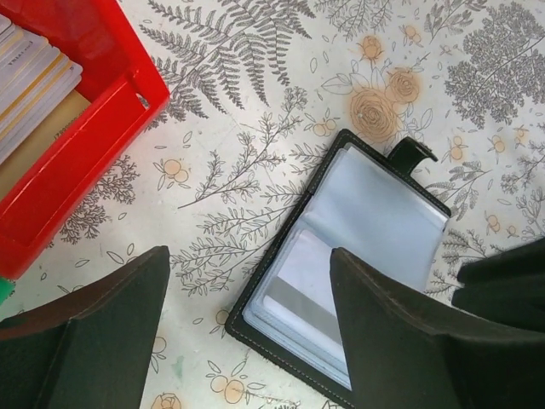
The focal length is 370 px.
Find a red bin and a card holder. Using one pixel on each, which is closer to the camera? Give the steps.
Red bin: at (84, 25), depth ≈ 17.0 cm
Card holder: at (365, 210), depth ≈ 24.4 cm
Compare the depths: 17.0 < 24.4
Closer to the camera: red bin
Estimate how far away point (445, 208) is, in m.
0.267
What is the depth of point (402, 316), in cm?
8.0
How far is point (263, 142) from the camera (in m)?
0.243
